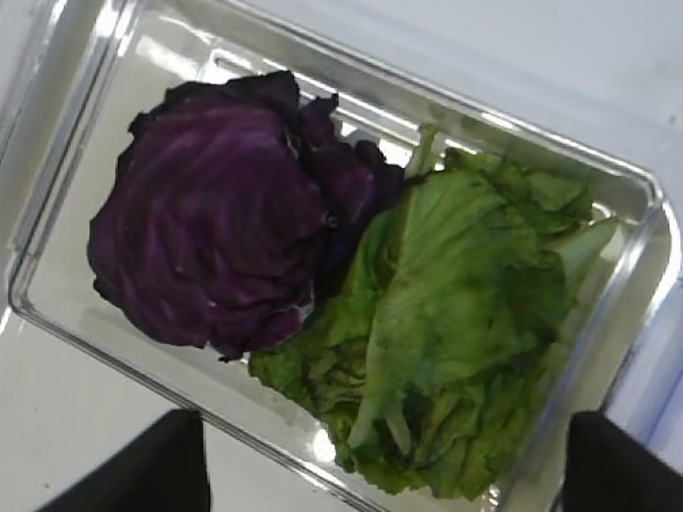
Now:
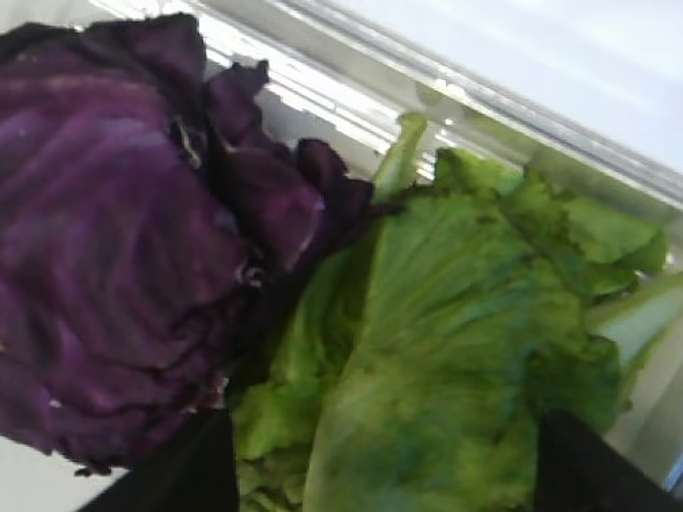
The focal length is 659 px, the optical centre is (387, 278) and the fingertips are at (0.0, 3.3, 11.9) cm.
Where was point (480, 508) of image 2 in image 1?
[481, 369]
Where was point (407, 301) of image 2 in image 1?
[428, 240]
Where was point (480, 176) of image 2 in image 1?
[473, 162]
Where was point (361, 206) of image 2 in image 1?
[397, 181]
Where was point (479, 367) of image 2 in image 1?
[475, 277]
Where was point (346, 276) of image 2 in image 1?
[388, 228]
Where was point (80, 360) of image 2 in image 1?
[228, 275]
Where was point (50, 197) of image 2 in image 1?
[209, 179]
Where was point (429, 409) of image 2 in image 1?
[444, 308]
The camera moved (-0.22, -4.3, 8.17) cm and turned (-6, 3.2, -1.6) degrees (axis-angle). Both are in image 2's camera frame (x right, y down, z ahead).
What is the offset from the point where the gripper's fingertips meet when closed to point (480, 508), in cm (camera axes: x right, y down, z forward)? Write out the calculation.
Same point in image 1: (481, 369)
Lens distortion: small
Without the rotation = (481, 369) rotated by (6, -3.2, 1.6) degrees = (441, 301)
Disparity in y = 301 - 508 = -207 px
Pixels from centre = 301 - 278 = 23 px
Depth = (focal length · move down - pixels from centre · move ahead) / disparity = (659 · (-4.3) - 23 · 8.17) / (-207) = (-2833.7 - 187.91) / (-207) = -3021.61 / (-207) = 14.6 cm
Right of the camera = (x - centre x) · depth / focal length = (480 - 387) · 14.6 / 659 = 2.1 cm
Down from the camera = (y - centre y) · depth / focal length = (508 - 278) · 14.6 / 659 = 5.1 cm
Offset = (right, down, depth) - fingertips = (2.1, 5.1, 14.6) - (0.0, 3.3, 11.9) = (2.1, 1.8, 2.7) cm
Is that point where the fingertips would close? no
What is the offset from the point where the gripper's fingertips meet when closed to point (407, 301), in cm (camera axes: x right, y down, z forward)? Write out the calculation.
Same point in image 1: (428, 240)
Lens distortion: small
Without the rotation = (428, 240) rotated by (6, -3.2, 1.6) degrees = (393, 171)
Disparity in y = 171 - 301 = -130 px
Pixels from centre = 171 - 278 = -107 px
Depth = (focal length · move down - pixels from centre · move ahead) / disparity = (659 · (-4.3) - (-107) · 8.17) / (-130) = (-2833.7 - (-874.19)) / (-130) = -1959.51 / (-130) = 15.1 cm
Right of the camera = (x - centre x) · depth / focal length = (407 - 387) · 15.1 / 659 = 0.5 cm
Down from the camera = (y - centre y) · depth / focal length = (301 - 278) · 15.1 / 659 = 0.5 cm
Offset = (right, down, depth) - fingertips = (0.5, 0.5, 15.1) - (0.0, 3.3, 11.9) = (0.5, -2.8, 3.2) cm
Is that point where the fingertips would close? no
